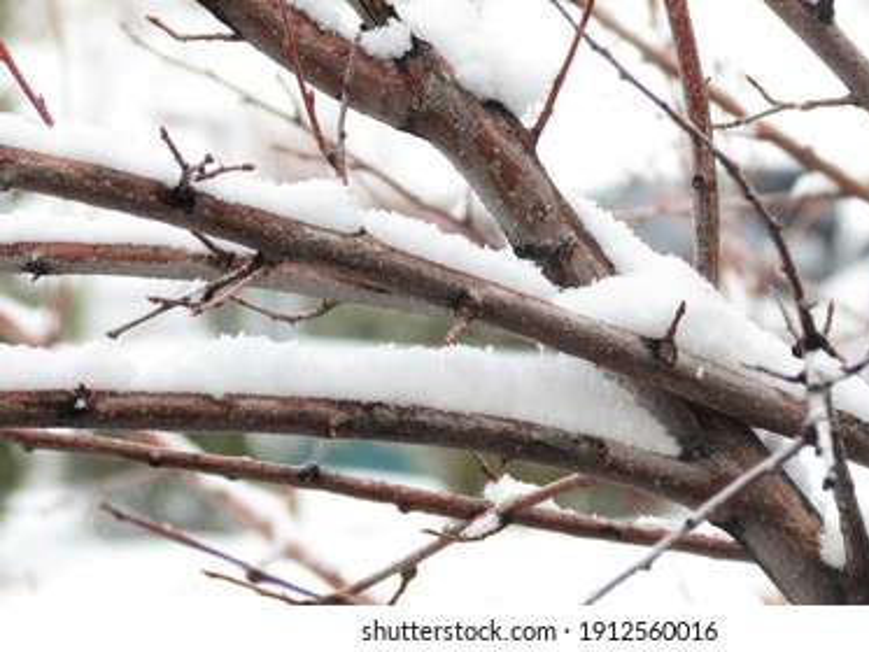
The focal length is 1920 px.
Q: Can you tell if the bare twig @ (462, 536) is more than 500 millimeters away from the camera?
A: Yes
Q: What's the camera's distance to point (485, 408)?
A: Point (485, 408) sits about 995 millimeters away.
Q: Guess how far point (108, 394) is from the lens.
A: 947 millimeters.
